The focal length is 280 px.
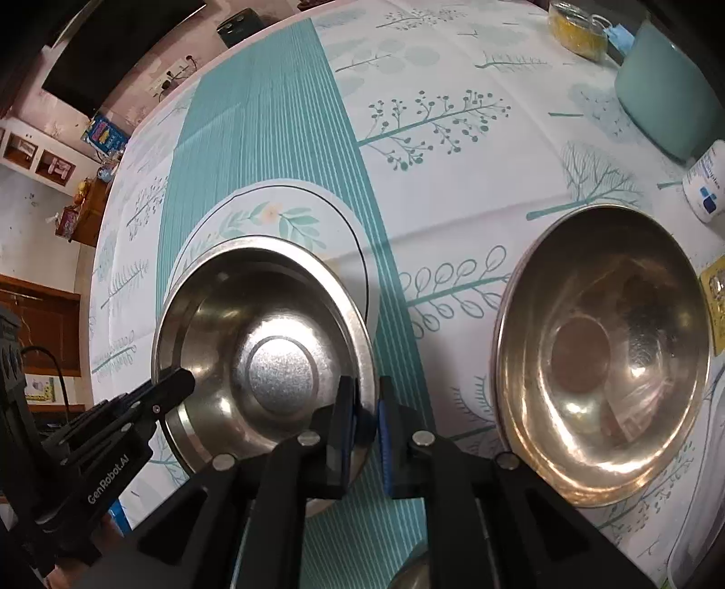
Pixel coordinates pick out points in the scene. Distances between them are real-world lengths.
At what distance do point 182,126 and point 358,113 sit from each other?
0.30 m

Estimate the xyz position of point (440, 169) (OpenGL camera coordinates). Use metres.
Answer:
(0.050, 0.095, -0.162)

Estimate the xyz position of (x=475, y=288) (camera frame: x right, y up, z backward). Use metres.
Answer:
(0.062, 0.013, -0.147)

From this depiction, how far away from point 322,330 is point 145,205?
0.33 m

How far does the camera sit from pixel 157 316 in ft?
0.71

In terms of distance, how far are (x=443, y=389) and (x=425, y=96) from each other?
0.731 ft

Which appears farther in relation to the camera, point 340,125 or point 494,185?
point 340,125

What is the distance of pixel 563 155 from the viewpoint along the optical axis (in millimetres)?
139

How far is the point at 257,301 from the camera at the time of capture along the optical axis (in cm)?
16.4

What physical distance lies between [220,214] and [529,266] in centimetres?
23.4

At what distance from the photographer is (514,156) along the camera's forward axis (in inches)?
5.88

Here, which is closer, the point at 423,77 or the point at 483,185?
the point at 483,185

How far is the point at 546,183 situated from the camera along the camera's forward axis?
141 millimetres

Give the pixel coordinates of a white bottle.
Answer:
(707,181)

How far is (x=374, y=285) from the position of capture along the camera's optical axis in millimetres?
163

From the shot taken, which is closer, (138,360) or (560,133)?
(560,133)

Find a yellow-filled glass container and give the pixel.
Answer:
(579, 27)

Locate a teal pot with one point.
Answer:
(666,94)

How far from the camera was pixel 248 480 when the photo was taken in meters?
0.06

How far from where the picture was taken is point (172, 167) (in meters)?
0.26
